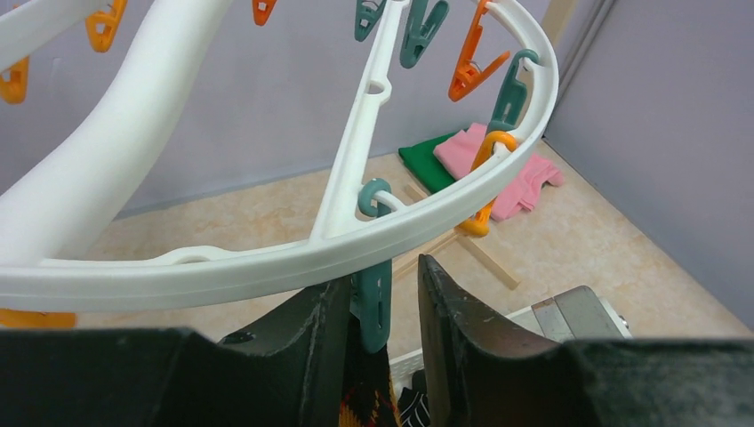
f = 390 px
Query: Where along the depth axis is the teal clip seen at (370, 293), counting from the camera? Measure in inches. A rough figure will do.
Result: Somewhere near 5 inches.
